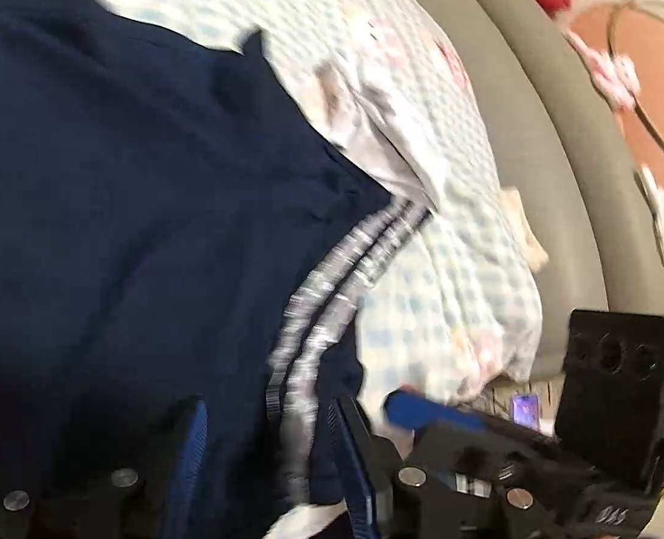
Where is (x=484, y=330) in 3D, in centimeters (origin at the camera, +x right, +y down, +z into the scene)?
(19.9, 7.3, 44.9)

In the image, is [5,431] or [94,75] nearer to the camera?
[5,431]

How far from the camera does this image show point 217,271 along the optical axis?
0.507 feet

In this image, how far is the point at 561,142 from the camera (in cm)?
80.1

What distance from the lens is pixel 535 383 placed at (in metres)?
0.700

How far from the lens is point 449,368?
378 mm

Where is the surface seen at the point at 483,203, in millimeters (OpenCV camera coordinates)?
(220, -97, 501)

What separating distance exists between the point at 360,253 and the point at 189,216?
0.430ft

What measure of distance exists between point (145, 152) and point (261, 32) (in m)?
0.153

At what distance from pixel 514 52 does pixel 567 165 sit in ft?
1.223

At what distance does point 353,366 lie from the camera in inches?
8.54

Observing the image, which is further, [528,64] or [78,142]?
[528,64]

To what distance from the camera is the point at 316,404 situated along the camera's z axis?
17.1 cm

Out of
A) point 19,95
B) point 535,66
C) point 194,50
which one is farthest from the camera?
point 535,66

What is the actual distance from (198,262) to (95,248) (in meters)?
0.046

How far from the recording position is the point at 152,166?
13.9 centimetres

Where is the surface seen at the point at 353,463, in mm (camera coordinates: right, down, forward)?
(7, 48, 84)

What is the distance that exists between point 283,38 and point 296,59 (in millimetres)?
27

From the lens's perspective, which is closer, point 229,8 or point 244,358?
point 244,358

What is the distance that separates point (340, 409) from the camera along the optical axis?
0.346 feet

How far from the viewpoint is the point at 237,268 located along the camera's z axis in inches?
6.52

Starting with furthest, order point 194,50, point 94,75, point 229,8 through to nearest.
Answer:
point 229,8 → point 194,50 → point 94,75

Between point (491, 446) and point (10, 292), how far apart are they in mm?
178
